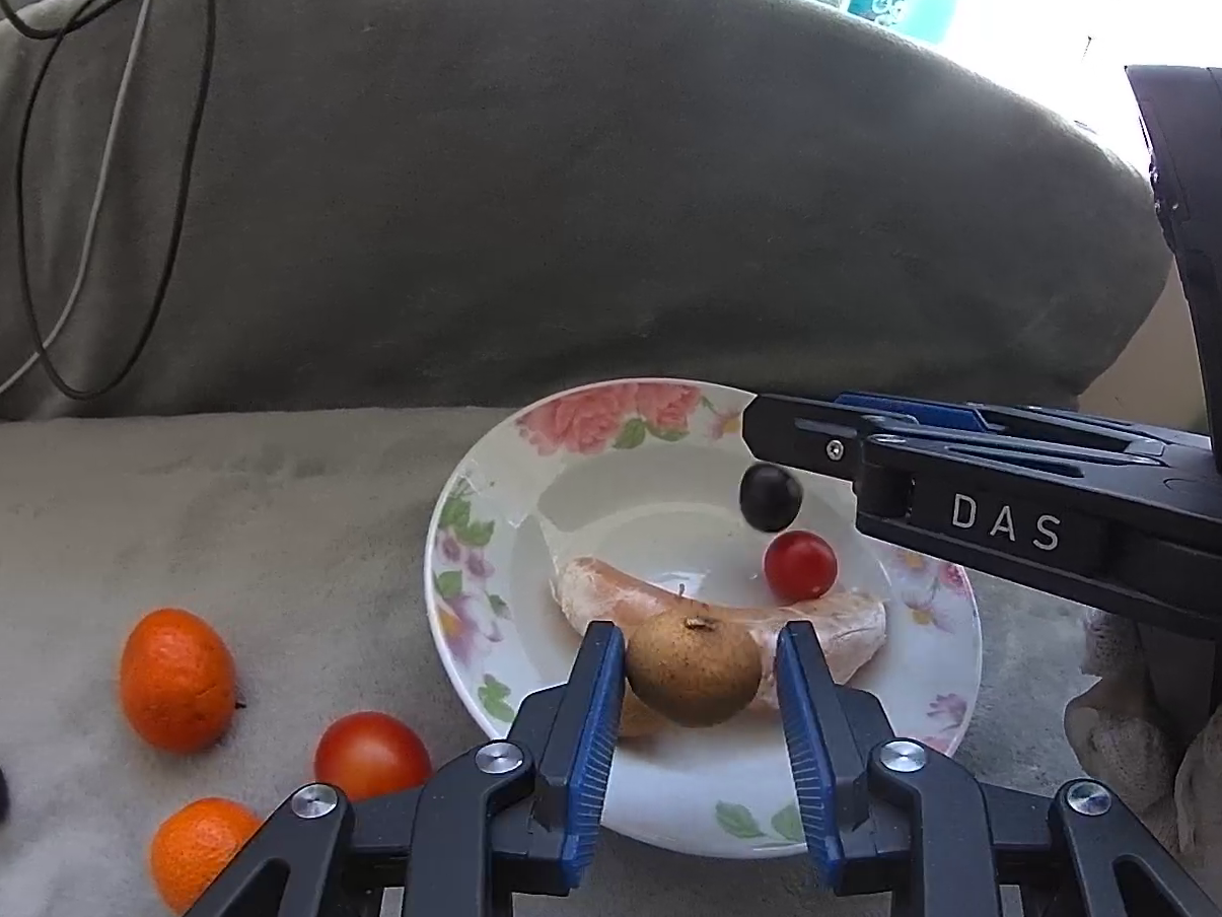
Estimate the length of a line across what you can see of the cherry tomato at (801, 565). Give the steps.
Real span ≈ 2.5 cm
Edges: (767, 582), (833, 550)
Apparent span = sqrt((833 - 767)^2 + (582 - 550)^2) = 73 px
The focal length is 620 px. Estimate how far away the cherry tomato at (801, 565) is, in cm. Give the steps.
Distance from the camera = focal length * real span / apparent span = 620 * 2.5 / 73 = 21.2 cm
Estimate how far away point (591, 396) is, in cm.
23.0
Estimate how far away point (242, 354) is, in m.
0.218
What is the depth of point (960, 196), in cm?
27.7
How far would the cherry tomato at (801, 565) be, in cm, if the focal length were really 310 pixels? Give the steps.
Distance from the camera = focal length * real span / apparent span = 310 * 2.5 / 73 = 10.6 cm
